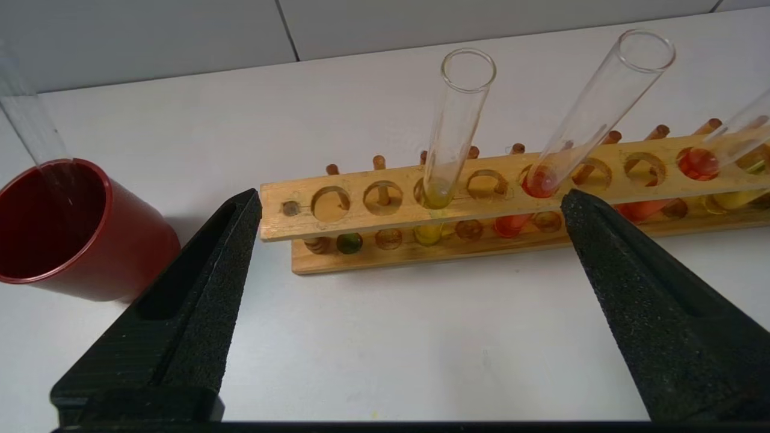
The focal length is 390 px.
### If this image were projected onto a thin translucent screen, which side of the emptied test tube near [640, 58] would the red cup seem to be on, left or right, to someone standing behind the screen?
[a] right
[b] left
a

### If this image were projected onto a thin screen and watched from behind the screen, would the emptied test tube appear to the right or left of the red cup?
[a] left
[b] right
a

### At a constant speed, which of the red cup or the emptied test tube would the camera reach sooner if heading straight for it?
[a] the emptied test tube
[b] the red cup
a

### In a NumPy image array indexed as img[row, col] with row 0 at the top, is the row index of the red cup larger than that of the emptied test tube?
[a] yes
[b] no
a

